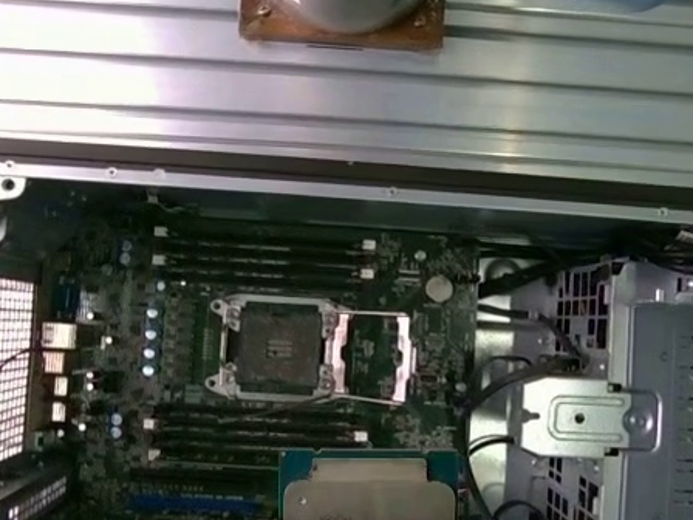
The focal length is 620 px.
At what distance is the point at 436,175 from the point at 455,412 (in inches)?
8.30

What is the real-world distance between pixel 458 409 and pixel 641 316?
14.2cm

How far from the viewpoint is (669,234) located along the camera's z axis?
1.237 feet

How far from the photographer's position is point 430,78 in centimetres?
49.9

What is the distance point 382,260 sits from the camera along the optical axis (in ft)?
1.500

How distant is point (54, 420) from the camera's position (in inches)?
16.60

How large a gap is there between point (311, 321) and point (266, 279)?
0.147ft

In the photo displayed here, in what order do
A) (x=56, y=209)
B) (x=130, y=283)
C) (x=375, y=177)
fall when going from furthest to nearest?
(x=130, y=283), (x=56, y=209), (x=375, y=177)

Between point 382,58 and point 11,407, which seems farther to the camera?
point 382,58

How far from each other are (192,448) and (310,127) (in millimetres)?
258

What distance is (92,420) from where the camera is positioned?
42.9 cm

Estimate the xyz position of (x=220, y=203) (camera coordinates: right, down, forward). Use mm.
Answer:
(-78, -35, 381)

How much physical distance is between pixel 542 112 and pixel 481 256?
128 mm

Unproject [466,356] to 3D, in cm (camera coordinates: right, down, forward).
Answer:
(8.9, 7.2, 45.4)

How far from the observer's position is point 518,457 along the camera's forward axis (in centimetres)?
46.1

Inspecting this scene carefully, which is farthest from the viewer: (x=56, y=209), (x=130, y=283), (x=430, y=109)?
(x=430, y=109)

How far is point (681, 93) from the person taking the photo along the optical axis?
512 mm

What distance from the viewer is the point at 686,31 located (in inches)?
20.42

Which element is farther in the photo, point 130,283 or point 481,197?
point 130,283

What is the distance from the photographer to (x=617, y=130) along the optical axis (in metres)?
0.505

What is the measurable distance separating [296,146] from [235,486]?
0.261 m

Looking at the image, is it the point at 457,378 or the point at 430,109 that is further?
the point at 430,109

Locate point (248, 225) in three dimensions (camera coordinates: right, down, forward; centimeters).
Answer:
(-7.2, -2.5, 45.0)
